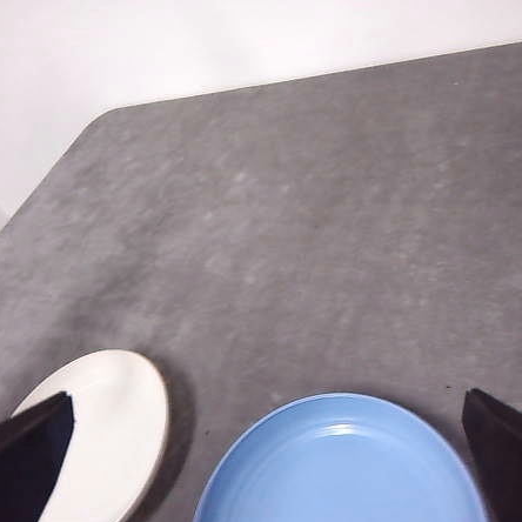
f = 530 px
When the white plate at (106, 448) is moved to the blue plate at (340, 482), does it go right or left in the photo? Right
Moving 500 millimeters along the pointing direction, do the gripper's fingertips overshoot the white plate at (106, 448)? True or false? True
